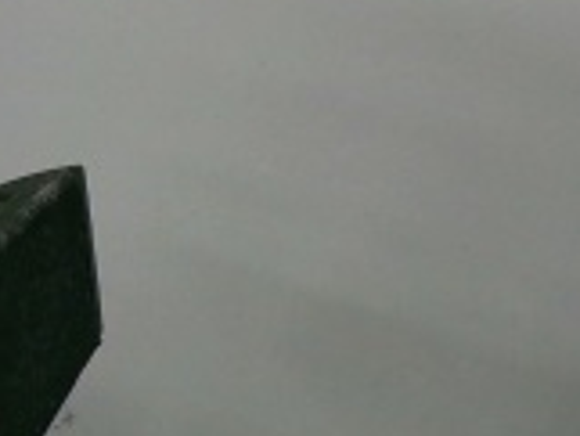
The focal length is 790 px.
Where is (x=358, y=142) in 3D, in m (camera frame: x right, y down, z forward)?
(0.013, -0.015, 0.149)

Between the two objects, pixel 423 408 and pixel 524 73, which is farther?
pixel 524 73

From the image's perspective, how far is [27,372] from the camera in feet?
0.26

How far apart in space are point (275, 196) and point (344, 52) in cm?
3.7

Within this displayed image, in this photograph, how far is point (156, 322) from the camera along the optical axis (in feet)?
0.45

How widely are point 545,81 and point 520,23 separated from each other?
1.6 centimetres

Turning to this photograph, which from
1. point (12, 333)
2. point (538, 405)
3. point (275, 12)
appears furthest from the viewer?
point (275, 12)

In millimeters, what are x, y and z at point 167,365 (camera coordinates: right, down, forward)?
(-19, 24, 132)

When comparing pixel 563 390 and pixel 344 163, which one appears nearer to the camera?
pixel 563 390

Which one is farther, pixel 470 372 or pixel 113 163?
pixel 113 163

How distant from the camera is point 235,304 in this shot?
0.445ft

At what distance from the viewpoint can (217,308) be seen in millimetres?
136

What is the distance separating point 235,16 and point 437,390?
9.1cm

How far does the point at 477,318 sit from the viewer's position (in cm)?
12.9

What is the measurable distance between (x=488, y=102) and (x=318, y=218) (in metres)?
0.04

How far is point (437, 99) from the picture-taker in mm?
152

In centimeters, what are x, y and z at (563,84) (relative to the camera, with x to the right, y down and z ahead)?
(5.5, -2.7, 15.1)

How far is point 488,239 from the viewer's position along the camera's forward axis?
136 millimetres

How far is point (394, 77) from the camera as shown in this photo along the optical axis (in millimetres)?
156

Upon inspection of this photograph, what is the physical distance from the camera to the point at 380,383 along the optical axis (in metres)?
0.13

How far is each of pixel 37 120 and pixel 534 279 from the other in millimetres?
100

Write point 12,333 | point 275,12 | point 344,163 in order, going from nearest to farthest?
point 12,333 < point 344,163 < point 275,12
